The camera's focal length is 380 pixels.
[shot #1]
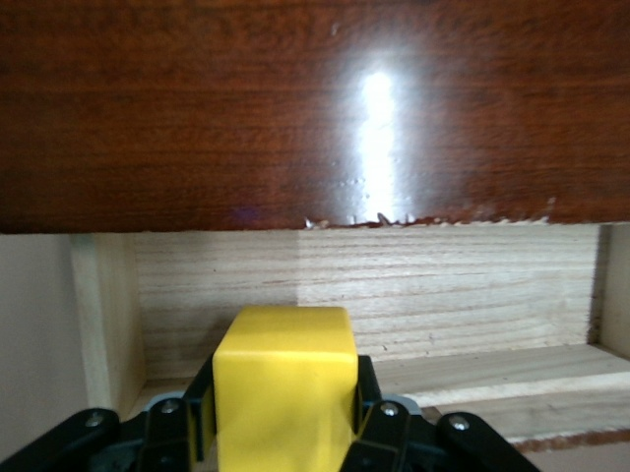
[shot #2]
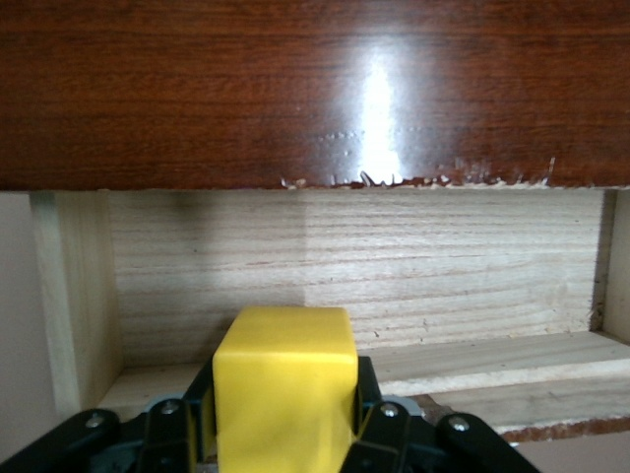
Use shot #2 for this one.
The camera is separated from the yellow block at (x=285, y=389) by 13.4 centimeters.
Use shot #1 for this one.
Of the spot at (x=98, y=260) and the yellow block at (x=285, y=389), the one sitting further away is the spot at (x=98, y=260).
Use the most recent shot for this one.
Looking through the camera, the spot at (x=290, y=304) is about 22.1 centimeters away.
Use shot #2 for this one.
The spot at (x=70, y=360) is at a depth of 15.9 centimeters.
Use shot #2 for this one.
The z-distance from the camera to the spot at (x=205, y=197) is 20.7 centimeters.
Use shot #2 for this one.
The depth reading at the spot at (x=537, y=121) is 13.5 centimeters.
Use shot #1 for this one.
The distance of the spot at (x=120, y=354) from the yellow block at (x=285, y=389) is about 9.9 centimeters.
